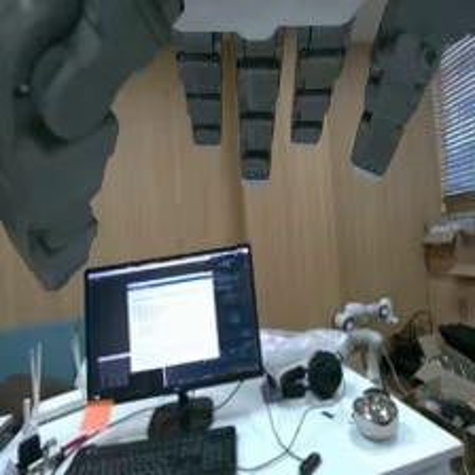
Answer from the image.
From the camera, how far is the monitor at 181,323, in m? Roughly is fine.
Roughly 0.93 meters from the viewpoint.
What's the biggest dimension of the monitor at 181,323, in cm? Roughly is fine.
It comes to about 54 centimeters.
